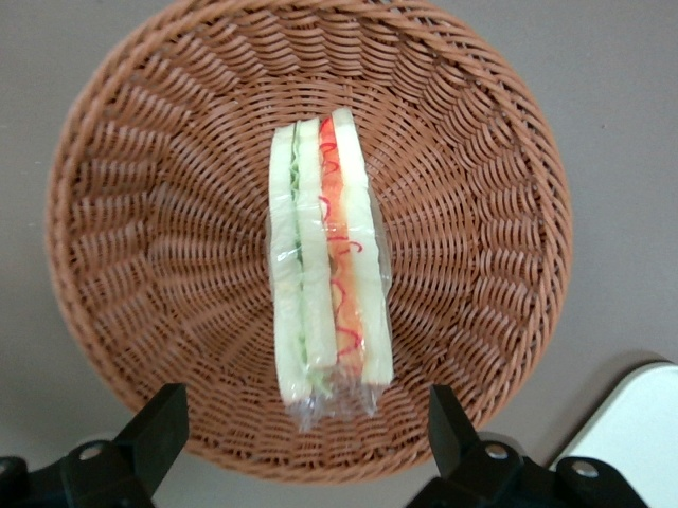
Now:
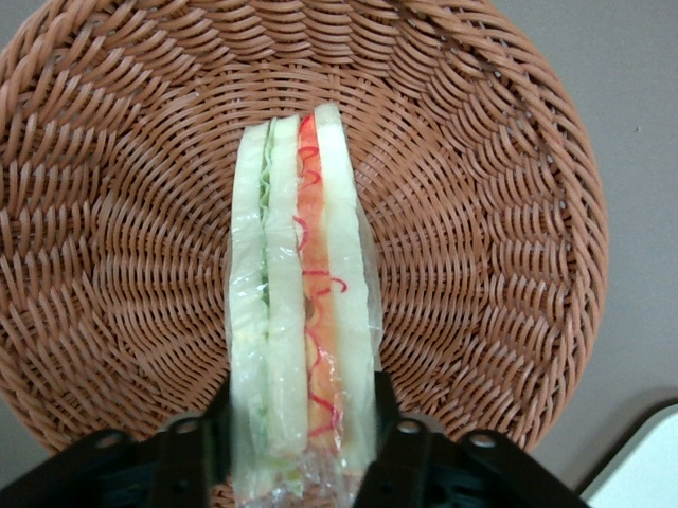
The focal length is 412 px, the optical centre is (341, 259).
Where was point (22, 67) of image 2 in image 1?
[110, 84]
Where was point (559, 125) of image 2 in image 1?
[528, 122]
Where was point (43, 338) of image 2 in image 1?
[111, 303]
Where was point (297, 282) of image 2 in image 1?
[324, 244]
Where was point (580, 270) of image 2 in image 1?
[548, 240]
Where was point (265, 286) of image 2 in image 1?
[298, 249]
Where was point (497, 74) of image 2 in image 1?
[477, 83]
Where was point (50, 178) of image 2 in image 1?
[120, 171]
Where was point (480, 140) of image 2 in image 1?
[468, 136]
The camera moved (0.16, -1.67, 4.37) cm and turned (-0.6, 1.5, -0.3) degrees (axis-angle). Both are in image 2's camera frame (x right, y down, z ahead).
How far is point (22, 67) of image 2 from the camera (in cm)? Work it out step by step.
Same point in image 1: (110, 84)
Lens distortion: small
Without the rotation = (110, 84) rotated by (0.6, -1.5, 0.3) degrees = (95, 75)
Parallax in x = 95 − 22 = 73 px
Pixels from centre = 95 − 341 = -246 px
Depth = (focal length × move right − pixels from centre × move ahead) / parallax = (412 × 0.16 − (-246) × 4.37) / 73 = (65.92 − (-1075.02)) / 73 = 1140.94 / 73 = 15.6 cm
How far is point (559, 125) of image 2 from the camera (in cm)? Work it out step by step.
Same point in image 1: (528, 122)
Lens distortion: small
Without the rotation = (528, 122) rotated by (0.6, -1.5, 0.3) degrees = (516, 120)
Parallax in x = 516 − 559 = -43 px
Pixels from centre = 516 − 341 = 175 px
Depth = (focal length × move right − pixels from centre × move ahead) / parallax = (412 × 0.16 − 175 × 4.37) / (-43) = (65.92 − 764.75) / (-43) = -698.83 / (-43) = 16.3 cm
